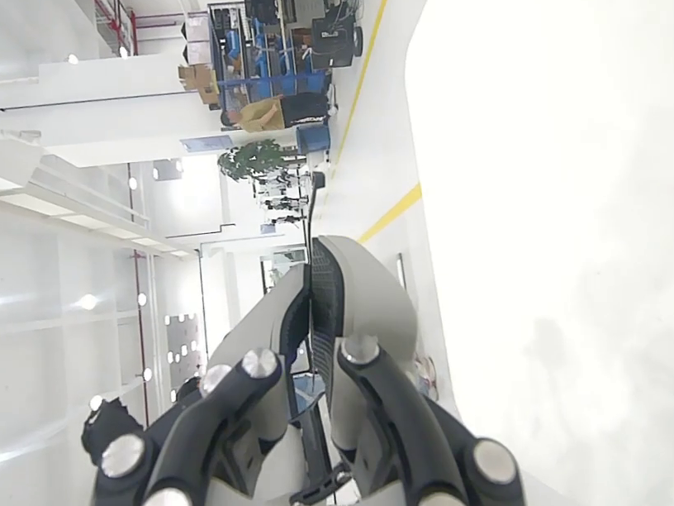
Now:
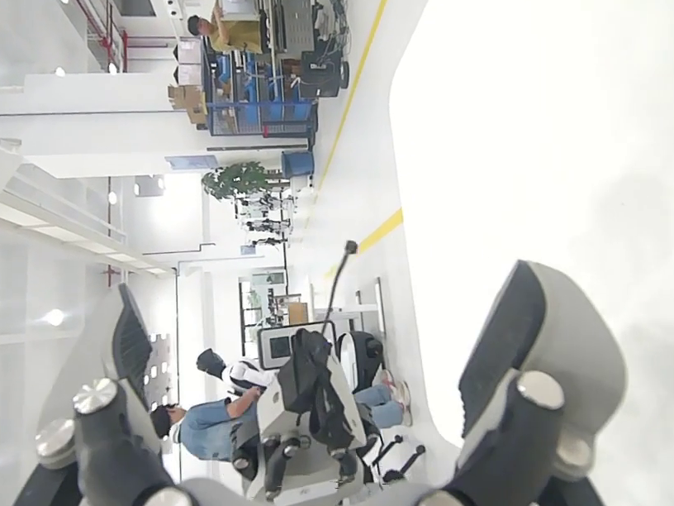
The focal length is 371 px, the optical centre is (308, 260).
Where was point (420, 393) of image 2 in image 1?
[444, 368]
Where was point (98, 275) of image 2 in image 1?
[125, 260]
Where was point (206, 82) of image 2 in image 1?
[216, 59]
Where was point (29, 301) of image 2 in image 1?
[63, 287]
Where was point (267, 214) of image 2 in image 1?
[285, 192]
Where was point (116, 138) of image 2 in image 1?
[131, 123]
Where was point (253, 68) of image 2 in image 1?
[263, 41]
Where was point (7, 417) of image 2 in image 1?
[53, 396]
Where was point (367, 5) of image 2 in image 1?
out of view
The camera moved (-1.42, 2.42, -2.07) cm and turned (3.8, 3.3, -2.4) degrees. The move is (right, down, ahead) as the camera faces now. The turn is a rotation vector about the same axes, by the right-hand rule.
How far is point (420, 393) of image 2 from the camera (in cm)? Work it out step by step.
Match in image 1: (444, 368)
Lens distortion: small
Without the rotation = (444, 368) rotated by (-3.8, -3.3, 2.4) degrees = (418, 398)
Shift in y = 398 − 393 = 5 px, too small to triangulate
Estimated depth ≈ 238.4 cm
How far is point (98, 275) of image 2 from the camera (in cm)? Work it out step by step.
Match in image 1: (125, 260)
Lens distortion: small
Without the rotation = (125, 260) rotated by (-3.8, -3.3, 2.4) degrees = (97, 277)
Shift in y = 277 − 275 = 2 px, too small to triangulate
Estimated depth ≈ 745.6 cm
